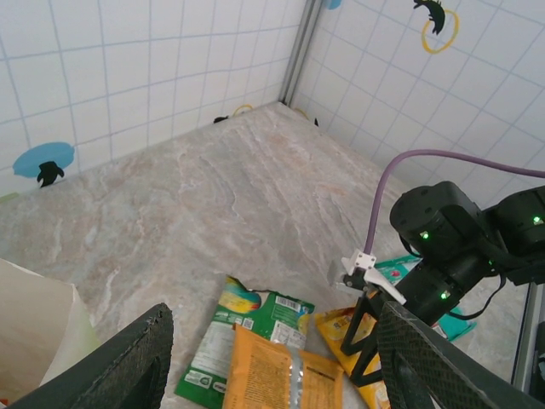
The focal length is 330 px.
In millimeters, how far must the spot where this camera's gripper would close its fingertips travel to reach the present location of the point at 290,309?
369

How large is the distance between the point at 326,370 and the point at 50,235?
1.360 feet

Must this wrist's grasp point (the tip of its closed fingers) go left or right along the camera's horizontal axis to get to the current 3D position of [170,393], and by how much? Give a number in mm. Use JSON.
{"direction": "left", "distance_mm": 114}

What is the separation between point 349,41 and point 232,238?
1.873 feet

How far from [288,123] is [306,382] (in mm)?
620

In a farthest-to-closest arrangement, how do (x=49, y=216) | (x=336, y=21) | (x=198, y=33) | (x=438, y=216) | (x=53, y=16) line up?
(x=336, y=21) → (x=198, y=33) → (x=49, y=216) → (x=53, y=16) → (x=438, y=216)

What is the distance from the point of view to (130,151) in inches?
25.55

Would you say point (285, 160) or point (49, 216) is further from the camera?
point (285, 160)

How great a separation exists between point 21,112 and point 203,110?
1.176 ft

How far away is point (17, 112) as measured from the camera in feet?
1.477

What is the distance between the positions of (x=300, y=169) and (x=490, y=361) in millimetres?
468

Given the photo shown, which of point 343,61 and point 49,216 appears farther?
point 343,61

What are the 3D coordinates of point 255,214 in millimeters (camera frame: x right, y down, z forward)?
(-28, 14, 594)

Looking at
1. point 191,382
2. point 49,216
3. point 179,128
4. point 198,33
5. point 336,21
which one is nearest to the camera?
point 191,382

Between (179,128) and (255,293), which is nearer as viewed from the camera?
(255,293)

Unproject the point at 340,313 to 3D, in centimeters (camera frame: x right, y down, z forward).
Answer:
(9.6, 15.1, 46.8)

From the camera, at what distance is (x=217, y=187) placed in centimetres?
61.7

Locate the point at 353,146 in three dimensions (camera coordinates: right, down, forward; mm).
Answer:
(224, -163, 909)

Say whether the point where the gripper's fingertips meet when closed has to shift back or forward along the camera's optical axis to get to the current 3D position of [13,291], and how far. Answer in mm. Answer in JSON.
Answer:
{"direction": "forward", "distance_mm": 77}

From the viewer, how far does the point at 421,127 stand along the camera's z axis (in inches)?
30.64

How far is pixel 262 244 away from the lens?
55.1 centimetres

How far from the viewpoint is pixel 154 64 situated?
0.572 m

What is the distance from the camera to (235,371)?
1.134 feet

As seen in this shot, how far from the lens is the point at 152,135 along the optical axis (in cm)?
67.1

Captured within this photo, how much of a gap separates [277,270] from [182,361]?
7.52 inches

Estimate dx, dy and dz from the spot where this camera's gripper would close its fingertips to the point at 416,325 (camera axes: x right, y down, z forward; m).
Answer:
(0.032, -0.005, -0.020)

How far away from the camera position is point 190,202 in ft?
1.885
